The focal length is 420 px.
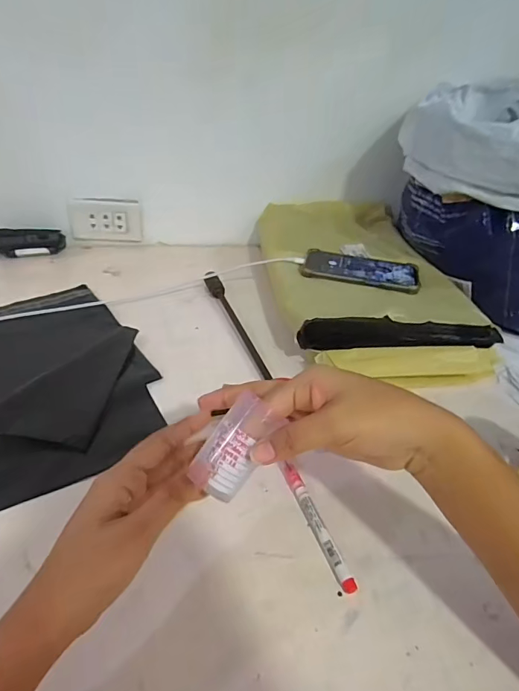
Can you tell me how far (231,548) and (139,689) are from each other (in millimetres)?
108

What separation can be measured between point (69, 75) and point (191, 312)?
1.374 feet

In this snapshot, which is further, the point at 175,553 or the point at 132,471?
the point at 175,553

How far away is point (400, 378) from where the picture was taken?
1.700 feet

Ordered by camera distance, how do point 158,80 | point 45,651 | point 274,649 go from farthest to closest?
point 158,80, point 274,649, point 45,651

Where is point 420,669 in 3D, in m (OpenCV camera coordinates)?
(0.109, 0.220, 0.276)

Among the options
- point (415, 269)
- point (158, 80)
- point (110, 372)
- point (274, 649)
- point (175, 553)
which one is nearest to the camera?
point (274, 649)

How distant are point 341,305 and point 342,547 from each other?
29.1 centimetres

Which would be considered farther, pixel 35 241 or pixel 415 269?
pixel 35 241

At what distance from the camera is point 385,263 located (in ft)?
2.100

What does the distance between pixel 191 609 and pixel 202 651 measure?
27mm

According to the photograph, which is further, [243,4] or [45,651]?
[243,4]

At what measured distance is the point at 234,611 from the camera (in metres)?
0.296

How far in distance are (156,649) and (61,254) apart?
66.7cm

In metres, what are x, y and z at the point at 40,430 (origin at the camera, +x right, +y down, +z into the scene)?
(-0.217, 0.085, 0.412)

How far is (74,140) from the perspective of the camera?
2.312ft

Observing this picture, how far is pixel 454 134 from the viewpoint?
20.92 inches

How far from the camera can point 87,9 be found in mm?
628

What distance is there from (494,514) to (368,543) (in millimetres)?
131

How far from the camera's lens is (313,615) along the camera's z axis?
0.978 feet

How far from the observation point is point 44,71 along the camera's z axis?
2.145 ft

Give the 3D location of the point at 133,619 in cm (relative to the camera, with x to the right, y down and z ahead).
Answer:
(-8.8, 19.3, 28.6)

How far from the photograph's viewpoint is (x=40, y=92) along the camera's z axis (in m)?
0.665
